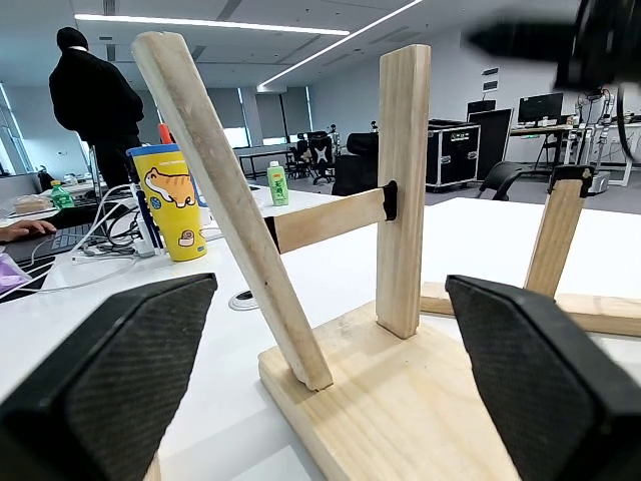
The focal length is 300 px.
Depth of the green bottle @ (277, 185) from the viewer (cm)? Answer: Around 99.8 cm.
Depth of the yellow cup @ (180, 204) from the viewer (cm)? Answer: Around 55.9 cm.
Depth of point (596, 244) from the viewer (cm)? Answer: Around 44.1 cm.
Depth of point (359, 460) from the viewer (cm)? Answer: Around 16.1 cm.
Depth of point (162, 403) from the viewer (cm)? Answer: Around 7.0 cm.
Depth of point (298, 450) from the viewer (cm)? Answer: Around 19.3 cm.
